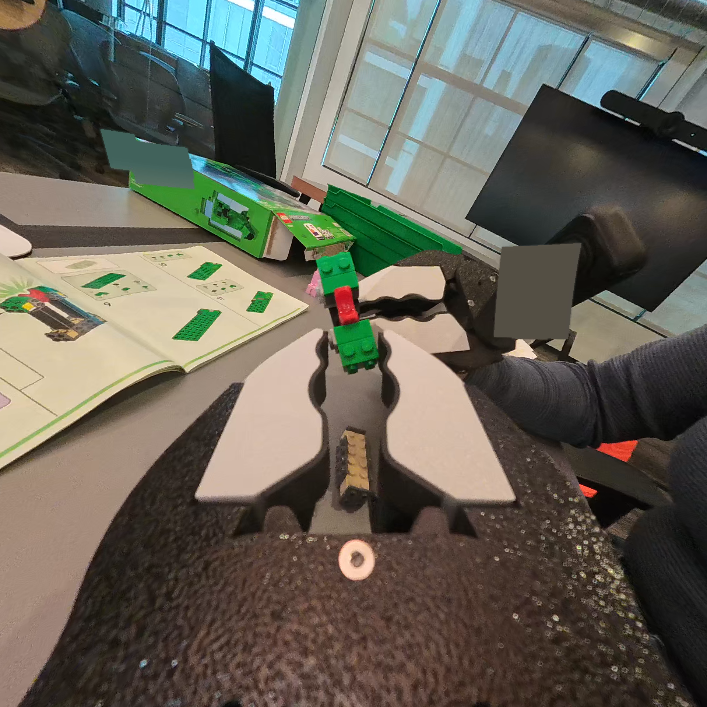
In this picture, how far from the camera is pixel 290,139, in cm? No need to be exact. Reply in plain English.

Relative to the camera, pixel 290,139 sits at a depth of 380 centimetres.

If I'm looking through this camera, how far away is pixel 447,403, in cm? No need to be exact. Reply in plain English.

The distance from the camera to pixel 447,403 is 9 centimetres.

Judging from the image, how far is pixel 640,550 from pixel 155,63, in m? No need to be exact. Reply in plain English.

The distance of pixel 640,550 from pixel 155,63 is about 4.28 metres.

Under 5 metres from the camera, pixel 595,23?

yes

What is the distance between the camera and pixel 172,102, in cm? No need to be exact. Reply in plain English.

Seen from the camera, pixel 172,102 lies at a depth of 278 centimetres.

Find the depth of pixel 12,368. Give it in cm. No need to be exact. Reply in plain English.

Pixel 12,368 has a depth from the camera of 16 centimetres.

